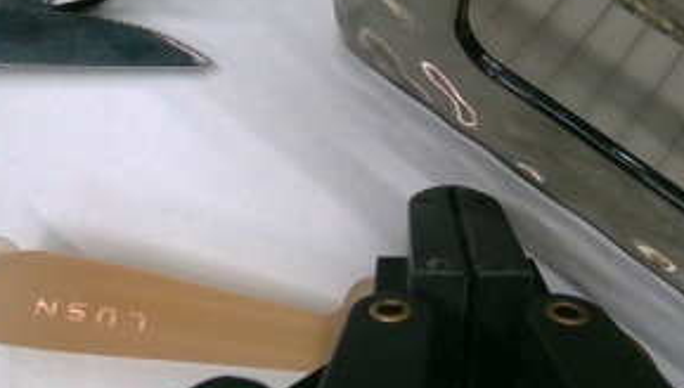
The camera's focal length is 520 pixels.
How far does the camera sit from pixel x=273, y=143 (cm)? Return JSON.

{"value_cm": 11.9}

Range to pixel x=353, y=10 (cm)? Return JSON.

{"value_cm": 10.6}

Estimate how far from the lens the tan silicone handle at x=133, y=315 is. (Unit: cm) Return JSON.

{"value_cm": 10.0}

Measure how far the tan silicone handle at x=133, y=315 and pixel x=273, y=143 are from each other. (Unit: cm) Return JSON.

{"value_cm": 4.5}

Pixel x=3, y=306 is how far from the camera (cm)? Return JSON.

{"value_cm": 10.6}

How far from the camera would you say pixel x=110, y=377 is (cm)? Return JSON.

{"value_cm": 10.9}

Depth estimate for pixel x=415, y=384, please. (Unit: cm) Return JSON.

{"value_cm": 5.5}

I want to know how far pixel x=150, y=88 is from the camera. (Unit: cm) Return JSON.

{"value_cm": 12.5}

